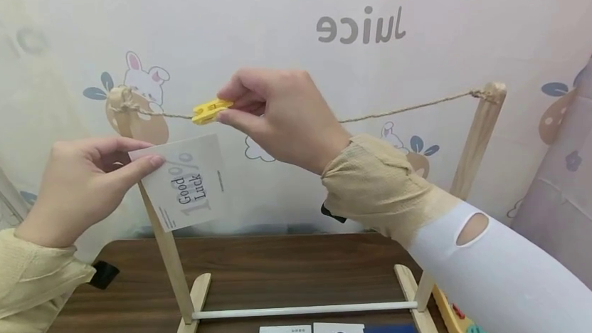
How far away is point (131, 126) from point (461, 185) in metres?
0.401

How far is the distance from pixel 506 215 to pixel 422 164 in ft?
0.858

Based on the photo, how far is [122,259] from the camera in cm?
76.4

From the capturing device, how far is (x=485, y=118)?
0.368 meters

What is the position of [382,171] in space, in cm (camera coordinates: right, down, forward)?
(6.8, 0.5, 25.8)

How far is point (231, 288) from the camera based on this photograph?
2.150ft

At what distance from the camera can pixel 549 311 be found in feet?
0.690

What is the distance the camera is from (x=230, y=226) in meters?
0.855

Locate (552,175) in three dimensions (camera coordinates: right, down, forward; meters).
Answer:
(0.516, 0.020, 0.646)

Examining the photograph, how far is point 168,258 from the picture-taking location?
0.485 m

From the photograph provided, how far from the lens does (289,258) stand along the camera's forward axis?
0.735m

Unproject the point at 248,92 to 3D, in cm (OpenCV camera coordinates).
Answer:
(-4.3, -7.4, 31.8)

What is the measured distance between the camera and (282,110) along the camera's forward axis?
0.275 m

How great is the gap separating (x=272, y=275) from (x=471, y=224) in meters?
0.523

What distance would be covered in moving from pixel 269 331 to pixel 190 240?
1.149 ft

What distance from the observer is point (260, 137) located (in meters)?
0.295
